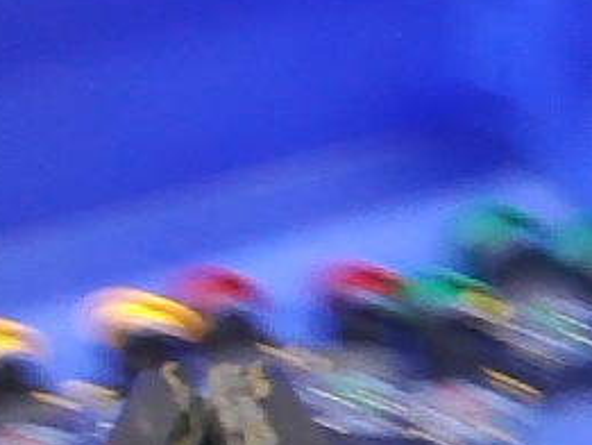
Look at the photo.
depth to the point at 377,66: 529mm
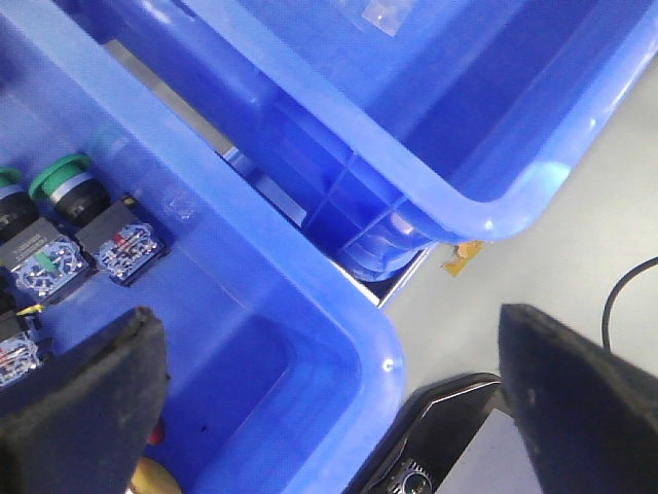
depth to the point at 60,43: 176mm
